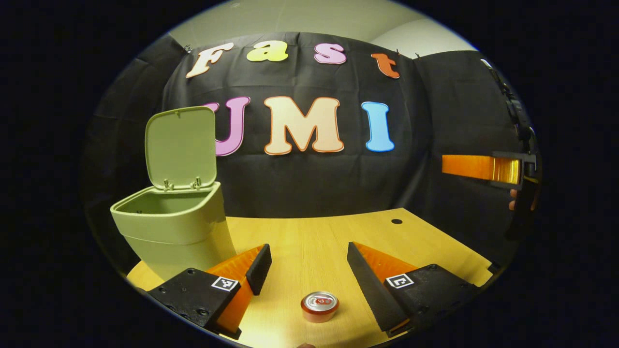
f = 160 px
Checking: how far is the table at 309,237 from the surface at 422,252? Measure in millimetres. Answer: 437 millimetres.
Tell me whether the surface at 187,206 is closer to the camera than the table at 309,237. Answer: Yes.
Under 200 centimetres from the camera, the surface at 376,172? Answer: Yes.
